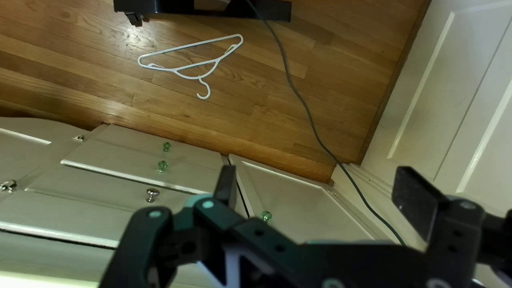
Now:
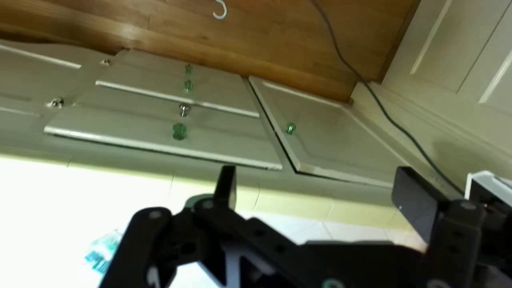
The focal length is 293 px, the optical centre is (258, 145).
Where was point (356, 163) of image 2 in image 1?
hidden
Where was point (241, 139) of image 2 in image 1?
hidden
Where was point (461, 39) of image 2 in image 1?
[432, 129]
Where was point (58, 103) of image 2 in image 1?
[8, 187]
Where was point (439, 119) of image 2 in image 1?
hidden
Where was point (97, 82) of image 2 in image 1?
[62, 161]
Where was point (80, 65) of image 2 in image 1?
[49, 141]
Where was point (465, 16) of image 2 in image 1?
[432, 109]
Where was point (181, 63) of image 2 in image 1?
[160, 139]
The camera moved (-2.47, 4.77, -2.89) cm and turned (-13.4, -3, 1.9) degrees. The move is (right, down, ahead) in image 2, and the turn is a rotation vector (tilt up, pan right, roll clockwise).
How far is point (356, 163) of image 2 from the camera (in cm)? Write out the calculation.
Match in image 1: hidden, so can't triangulate
Estimated depth ≈ 77.5 cm
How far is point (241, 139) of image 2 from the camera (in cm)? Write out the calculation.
Match in image 1: hidden, so can't triangulate
Estimated depth ≈ 70.7 cm
